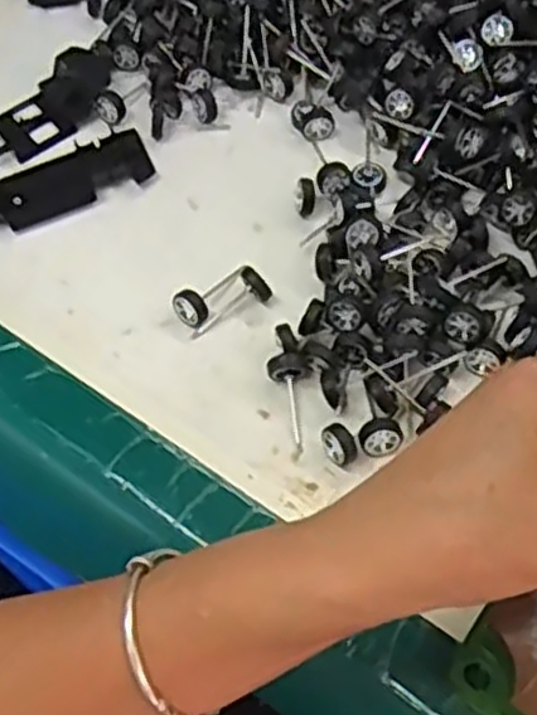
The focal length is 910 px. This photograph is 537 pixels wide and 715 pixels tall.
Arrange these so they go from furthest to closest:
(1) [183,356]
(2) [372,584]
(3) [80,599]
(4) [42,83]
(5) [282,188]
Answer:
(4) [42,83] > (5) [282,188] > (1) [183,356] > (3) [80,599] > (2) [372,584]

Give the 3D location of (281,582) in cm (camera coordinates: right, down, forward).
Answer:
(0.4, 7.0, 28.1)

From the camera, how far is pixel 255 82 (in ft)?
1.837

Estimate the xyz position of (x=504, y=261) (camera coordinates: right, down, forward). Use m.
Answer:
(0.118, -0.048, 0.459)

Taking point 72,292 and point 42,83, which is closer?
point 72,292

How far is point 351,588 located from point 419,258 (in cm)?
23.2

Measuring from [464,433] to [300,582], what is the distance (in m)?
0.068

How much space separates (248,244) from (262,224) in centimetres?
1.5

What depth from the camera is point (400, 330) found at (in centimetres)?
43.4

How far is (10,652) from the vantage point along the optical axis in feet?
0.973

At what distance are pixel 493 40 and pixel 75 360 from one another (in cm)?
28.7

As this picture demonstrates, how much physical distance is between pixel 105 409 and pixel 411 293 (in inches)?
6.36

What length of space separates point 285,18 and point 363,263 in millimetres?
187

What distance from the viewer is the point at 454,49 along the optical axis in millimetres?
512

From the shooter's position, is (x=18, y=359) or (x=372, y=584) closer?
(x=372, y=584)

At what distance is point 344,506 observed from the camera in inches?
11.58

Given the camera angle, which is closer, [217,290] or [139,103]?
[217,290]

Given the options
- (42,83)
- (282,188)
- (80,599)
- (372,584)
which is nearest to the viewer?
(372,584)

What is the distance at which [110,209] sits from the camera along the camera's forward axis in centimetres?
52.2

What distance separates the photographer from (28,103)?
1.875 feet

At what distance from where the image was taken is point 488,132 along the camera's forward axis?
48.3cm

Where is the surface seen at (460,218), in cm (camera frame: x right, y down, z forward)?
(10.2, -7.4, 48.5)

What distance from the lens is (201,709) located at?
0.301 m
